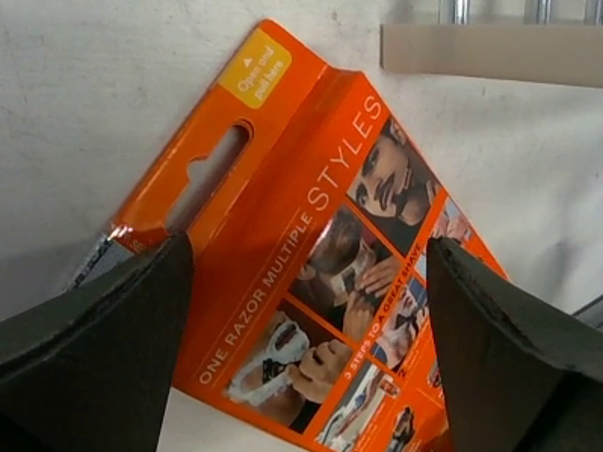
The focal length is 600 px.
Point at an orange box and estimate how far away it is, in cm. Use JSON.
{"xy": [309, 343], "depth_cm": 17.5}
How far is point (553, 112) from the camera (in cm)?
31.8
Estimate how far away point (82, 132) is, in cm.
14.1
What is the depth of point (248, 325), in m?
0.159
